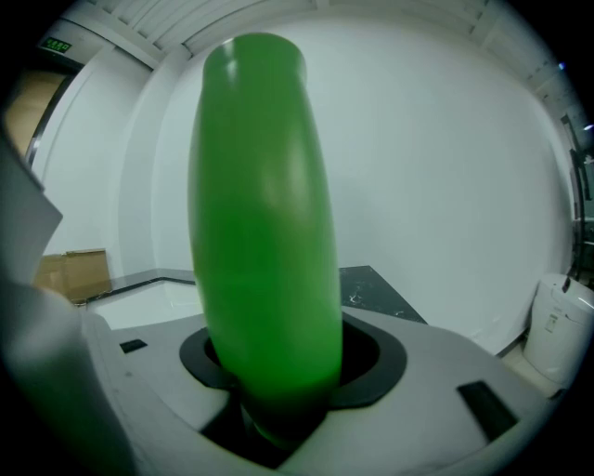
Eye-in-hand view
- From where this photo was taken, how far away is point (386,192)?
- 34.3 centimetres
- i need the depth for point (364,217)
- 36.1 centimetres
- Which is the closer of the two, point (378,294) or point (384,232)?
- Point (378,294)
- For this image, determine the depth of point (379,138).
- 33.4 centimetres
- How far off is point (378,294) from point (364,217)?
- 22.7 centimetres
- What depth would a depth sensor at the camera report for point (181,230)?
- 51.9 centimetres
